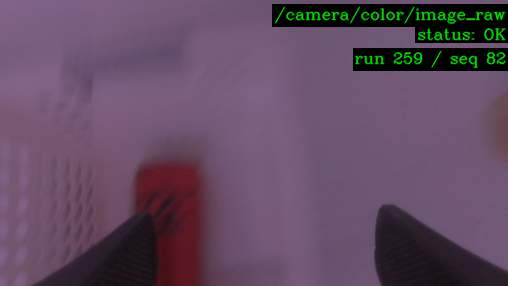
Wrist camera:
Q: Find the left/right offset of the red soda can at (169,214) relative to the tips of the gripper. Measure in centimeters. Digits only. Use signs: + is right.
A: -6.8
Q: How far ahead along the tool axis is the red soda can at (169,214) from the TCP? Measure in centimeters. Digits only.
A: 13.5
